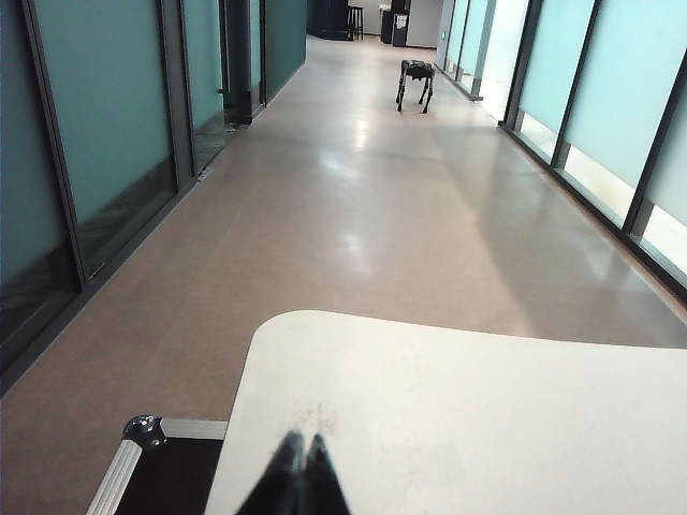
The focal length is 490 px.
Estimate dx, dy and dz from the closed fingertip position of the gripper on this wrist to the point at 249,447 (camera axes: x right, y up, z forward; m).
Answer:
(-0.051, -0.073, 0.192)

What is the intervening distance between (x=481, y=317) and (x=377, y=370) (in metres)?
1.386

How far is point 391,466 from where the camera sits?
28.3 centimetres

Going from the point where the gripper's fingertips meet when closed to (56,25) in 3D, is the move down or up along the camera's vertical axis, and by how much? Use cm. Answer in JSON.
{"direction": "up", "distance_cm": 65.9}

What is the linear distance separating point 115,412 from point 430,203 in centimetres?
180.9

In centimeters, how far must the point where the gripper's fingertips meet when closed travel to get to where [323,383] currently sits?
24.6

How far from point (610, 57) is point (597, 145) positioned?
1.455 ft

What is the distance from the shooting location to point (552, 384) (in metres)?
0.357

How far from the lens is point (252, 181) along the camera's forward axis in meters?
2.602

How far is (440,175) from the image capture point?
2942 millimetres

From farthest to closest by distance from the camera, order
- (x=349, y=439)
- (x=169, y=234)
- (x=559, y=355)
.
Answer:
1. (x=169, y=234)
2. (x=559, y=355)
3. (x=349, y=439)

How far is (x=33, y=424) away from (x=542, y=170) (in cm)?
304.4

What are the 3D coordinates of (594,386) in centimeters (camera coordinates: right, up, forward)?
(17.7, -9.4, 35.9)

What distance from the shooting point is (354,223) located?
88.79 inches

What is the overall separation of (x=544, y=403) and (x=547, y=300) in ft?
5.157

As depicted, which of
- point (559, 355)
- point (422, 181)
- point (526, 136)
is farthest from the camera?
point (526, 136)

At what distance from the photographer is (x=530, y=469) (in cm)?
28.9

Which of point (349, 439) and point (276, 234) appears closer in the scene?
point (349, 439)

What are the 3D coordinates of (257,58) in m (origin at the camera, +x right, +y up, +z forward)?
(-0.712, 1.497, 3.649)

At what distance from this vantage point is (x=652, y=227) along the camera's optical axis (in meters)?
2.158

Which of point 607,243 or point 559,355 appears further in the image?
point 607,243

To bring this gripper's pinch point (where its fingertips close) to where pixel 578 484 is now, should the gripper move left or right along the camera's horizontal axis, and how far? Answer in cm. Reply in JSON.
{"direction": "right", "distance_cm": 13.9}

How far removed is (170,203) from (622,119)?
217.2cm

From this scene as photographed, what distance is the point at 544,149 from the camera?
3259 millimetres

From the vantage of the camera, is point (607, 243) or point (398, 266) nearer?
point (398, 266)

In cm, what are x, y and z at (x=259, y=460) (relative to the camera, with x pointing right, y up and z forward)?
(-5.3, -11.5, 28.0)

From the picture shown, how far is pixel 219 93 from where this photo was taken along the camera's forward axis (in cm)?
284.8
